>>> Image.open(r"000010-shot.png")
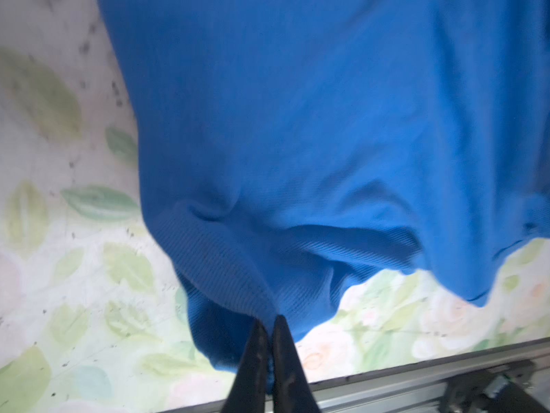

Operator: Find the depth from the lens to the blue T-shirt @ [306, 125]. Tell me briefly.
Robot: It's about 14.5cm away.
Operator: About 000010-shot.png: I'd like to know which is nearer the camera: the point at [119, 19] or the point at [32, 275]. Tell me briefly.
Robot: That would be the point at [119, 19].
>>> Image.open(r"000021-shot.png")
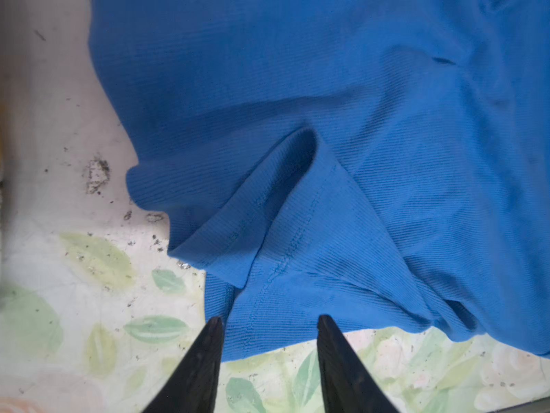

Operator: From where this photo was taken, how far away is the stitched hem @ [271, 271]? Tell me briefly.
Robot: 13.4cm.
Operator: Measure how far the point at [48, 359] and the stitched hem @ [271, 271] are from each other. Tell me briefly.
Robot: ~14.2cm
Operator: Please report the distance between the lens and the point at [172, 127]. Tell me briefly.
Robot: About 11.6cm from the camera.
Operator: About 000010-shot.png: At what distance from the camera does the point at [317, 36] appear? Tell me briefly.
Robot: The depth is 13.0cm.
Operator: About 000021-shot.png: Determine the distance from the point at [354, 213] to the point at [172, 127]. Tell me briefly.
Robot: Close to 10.8cm.
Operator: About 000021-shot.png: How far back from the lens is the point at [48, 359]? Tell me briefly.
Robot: It's 13.9cm away.
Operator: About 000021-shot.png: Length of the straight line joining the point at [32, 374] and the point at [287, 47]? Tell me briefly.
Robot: They're about 22.9cm apart.
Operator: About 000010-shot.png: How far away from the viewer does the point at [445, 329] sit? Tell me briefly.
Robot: It's roughly 28.2cm from the lens.
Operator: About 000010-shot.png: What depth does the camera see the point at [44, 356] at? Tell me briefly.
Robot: I'd say 14.0cm.
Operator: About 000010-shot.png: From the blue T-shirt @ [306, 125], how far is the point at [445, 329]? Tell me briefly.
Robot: Roughly 29.3cm.
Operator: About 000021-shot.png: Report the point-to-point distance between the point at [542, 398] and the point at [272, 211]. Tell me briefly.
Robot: Estimated: 40.3cm.
